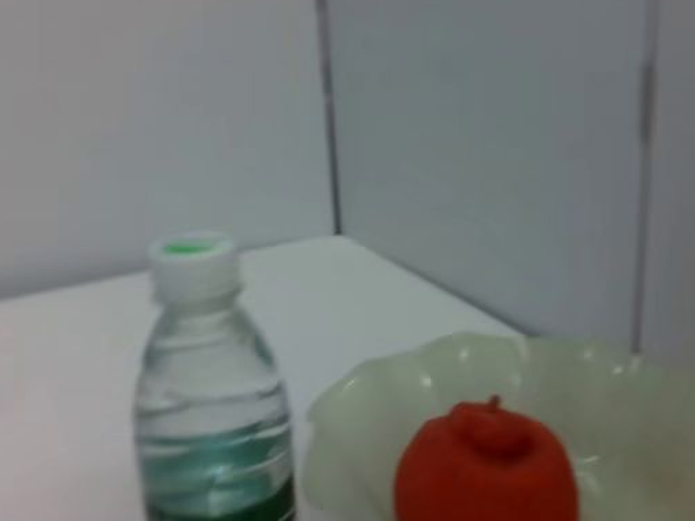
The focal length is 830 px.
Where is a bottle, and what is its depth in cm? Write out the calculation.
Location: (210, 446)
Edge pixels: (135, 400), (285, 391)
Span in the image = √((285 - 135)² + (400 - 391)²) = 150 px
True span ≈ 5.6 cm
Distance from the camera = focal length · true span / span in the image = 830 · 5.6 / 150 = 31.0 cm
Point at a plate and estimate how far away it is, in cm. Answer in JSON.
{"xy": [673, 438], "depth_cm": 43.1}
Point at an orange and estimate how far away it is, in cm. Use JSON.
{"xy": [487, 479], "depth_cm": 37.5}
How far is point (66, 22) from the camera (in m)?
0.713
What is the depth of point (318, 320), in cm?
66.5
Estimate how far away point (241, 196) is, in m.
0.825
